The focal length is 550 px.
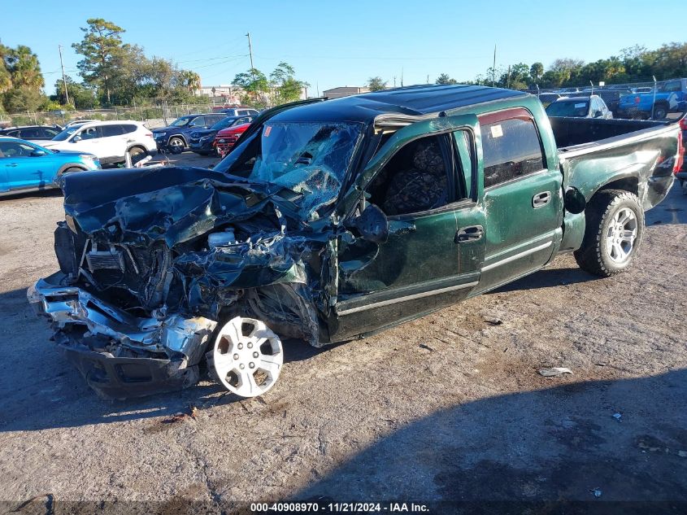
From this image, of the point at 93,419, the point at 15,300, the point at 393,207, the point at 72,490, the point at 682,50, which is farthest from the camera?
the point at 682,50

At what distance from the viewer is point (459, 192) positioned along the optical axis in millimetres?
4281

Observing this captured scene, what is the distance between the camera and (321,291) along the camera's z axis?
372cm

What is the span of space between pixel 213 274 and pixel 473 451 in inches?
76.6

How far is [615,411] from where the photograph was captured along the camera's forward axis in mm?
3561

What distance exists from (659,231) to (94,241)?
7128mm

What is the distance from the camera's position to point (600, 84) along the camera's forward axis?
87.6 feet

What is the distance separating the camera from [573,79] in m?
50.1

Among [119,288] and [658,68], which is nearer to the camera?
[119,288]

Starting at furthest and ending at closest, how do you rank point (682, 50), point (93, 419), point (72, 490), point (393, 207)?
point (682, 50)
point (393, 207)
point (93, 419)
point (72, 490)

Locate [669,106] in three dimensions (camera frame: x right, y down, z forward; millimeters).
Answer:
(14807, -6831, 24875)

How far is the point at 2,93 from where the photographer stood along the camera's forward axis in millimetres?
47969

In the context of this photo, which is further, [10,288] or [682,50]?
[682,50]

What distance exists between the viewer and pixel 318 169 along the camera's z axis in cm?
420

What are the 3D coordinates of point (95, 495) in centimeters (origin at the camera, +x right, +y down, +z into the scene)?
(-137, 131, 302)

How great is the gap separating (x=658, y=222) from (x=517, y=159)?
15.1ft

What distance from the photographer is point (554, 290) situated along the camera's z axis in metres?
5.69

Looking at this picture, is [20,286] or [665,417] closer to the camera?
[665,417]

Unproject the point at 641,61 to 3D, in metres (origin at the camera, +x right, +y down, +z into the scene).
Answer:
(25.18, -16.58, 46.34)

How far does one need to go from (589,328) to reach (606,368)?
0.75 meters

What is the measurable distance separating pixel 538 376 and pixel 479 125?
200cm

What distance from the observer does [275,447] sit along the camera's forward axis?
3.37 metres

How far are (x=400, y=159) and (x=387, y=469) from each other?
263 centimetres
